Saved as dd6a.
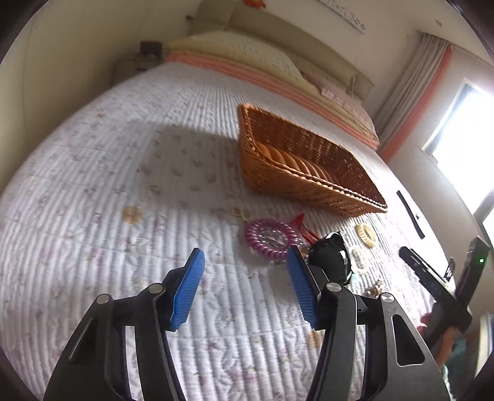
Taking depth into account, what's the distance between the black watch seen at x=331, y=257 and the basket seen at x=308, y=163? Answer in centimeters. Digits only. 21.4
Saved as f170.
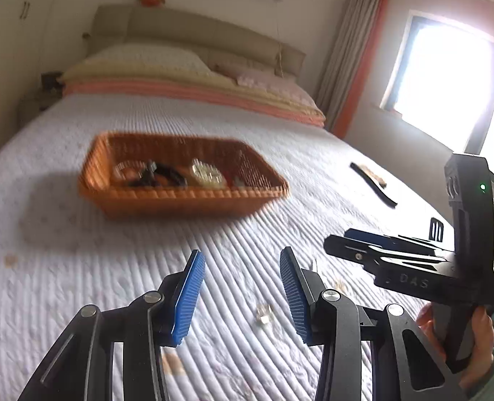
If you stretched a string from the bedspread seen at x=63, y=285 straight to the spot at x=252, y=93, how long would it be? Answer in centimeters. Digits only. 131.9
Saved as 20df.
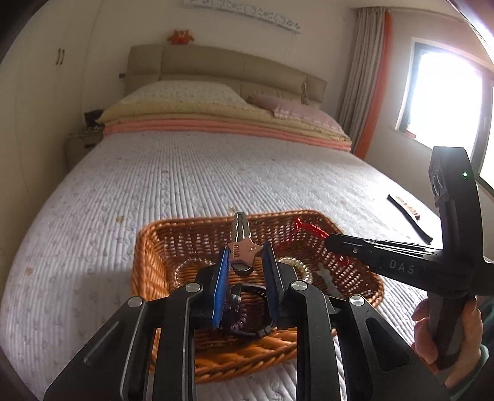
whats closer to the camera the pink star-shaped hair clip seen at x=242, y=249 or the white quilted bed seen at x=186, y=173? pink star-shaped hair clip
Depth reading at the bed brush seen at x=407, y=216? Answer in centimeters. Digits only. 56.3
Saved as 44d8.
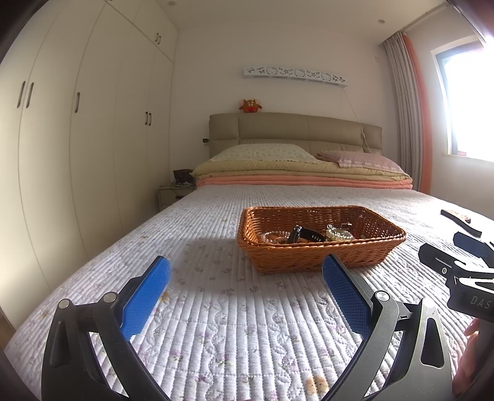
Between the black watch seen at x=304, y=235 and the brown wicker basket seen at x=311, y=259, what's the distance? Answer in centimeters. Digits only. 7.1
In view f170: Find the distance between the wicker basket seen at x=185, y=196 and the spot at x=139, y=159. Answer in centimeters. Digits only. 17.3
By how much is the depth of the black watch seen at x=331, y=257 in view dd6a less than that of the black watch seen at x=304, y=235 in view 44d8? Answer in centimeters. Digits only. 14.1
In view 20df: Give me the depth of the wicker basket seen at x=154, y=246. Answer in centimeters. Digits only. 20.8
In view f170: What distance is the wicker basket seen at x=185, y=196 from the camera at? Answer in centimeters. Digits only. 24.0
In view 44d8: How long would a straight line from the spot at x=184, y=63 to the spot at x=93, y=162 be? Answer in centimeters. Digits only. 162.4
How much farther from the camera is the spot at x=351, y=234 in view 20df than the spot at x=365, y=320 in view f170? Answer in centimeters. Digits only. 32.3
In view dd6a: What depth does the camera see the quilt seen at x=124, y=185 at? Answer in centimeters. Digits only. 16.8
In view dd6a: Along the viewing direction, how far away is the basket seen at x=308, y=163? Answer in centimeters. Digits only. 34.1
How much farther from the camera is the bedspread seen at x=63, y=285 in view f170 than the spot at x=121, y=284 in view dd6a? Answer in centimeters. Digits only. 3.9
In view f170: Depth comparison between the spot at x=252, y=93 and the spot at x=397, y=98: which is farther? spot at x=397, y=98
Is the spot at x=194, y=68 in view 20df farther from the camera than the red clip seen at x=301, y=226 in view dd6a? yes
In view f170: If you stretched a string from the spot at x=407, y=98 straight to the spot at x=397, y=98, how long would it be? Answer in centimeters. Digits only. 11.4
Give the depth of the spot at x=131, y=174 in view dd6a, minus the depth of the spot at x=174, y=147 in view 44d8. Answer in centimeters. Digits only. -174.4
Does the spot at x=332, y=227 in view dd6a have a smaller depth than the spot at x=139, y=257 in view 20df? no
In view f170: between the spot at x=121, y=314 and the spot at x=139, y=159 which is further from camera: spot at x=139, y=159
